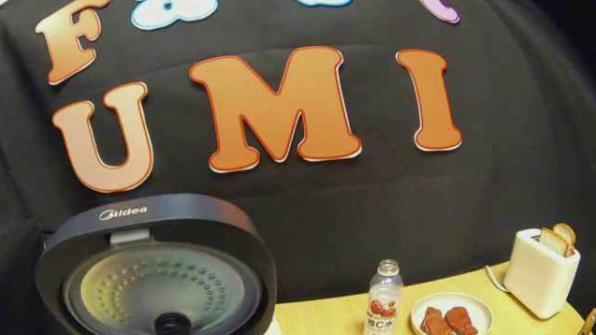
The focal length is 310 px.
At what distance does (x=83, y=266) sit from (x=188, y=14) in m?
0.730

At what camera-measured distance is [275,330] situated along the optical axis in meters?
0.574

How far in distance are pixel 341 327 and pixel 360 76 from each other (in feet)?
2.108

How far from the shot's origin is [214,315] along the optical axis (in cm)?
28.4

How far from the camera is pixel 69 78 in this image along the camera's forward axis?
25.29 inches

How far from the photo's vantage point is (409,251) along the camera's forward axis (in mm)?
760

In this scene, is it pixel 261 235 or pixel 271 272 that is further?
pixel 261 235

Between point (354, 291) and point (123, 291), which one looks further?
point (354, 291)

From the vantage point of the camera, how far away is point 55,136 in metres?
0.678

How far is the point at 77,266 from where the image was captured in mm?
181

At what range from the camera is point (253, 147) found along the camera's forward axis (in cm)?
68.5

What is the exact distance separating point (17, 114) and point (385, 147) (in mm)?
1074

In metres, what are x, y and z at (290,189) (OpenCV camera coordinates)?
(-0.018, 0.058, 0.705)

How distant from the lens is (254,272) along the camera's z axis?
9.82 inches

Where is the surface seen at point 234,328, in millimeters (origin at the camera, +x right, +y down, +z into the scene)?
(-61, 210, 296)

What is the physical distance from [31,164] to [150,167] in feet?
1.467

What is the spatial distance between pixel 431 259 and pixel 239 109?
2.210 ft

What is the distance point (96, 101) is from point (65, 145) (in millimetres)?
182

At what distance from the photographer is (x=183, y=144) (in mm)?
679

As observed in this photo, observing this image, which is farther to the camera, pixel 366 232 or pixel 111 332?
pixel 366 232

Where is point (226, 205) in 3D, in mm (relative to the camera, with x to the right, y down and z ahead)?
(-58, 35, 236)
